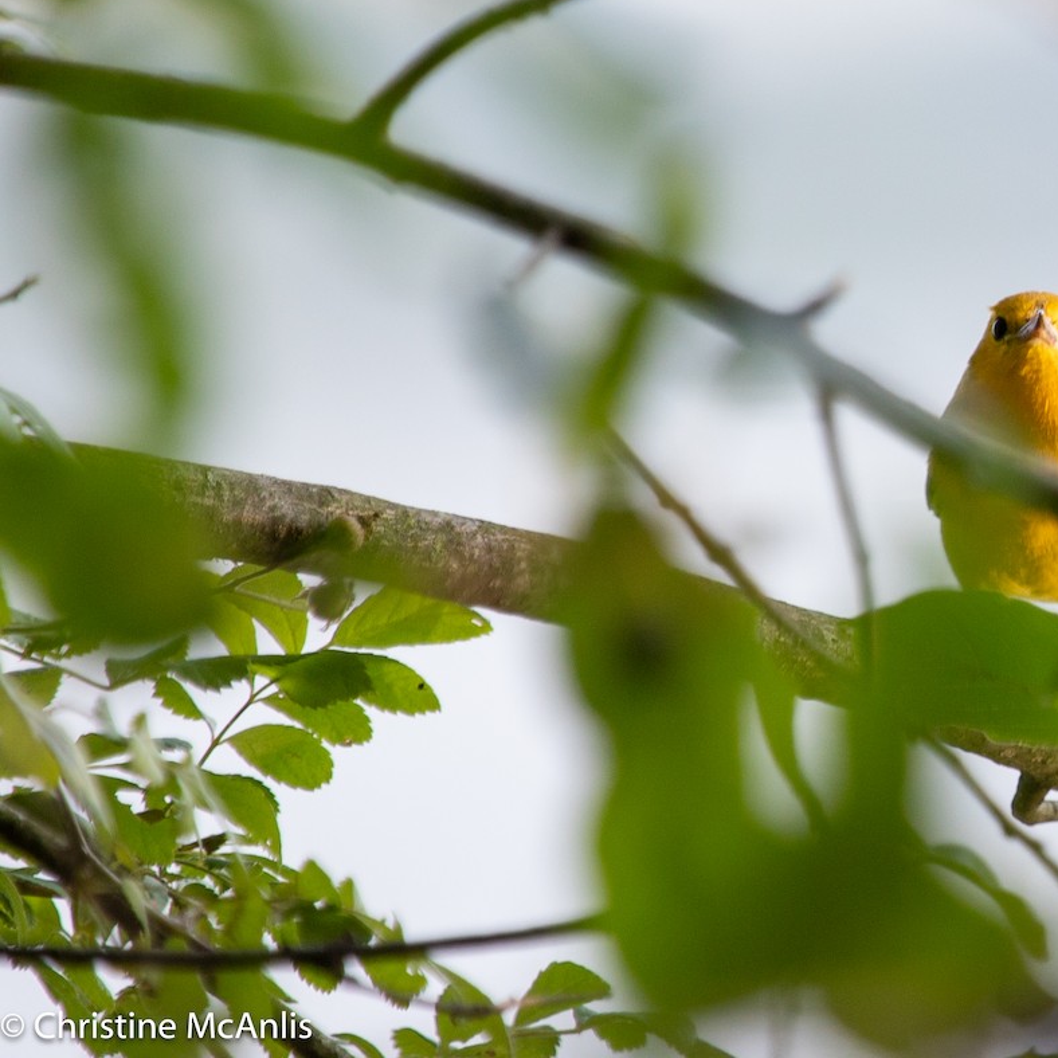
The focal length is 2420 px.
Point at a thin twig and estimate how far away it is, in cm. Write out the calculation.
Pixel: (714, 547)
Opposite edges: (607, 434), (839, 669)
Apparent span = sqrt((839 - 607)^2 + (669 - 434)^2) = 330 px
True span: about 7.5 cm
Depth = focal length * true span / apparent span = 2420 * 7.5 / 330 = 55.0 cm
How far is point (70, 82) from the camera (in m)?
0.522
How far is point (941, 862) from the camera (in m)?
0.485
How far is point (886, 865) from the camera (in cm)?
47.7
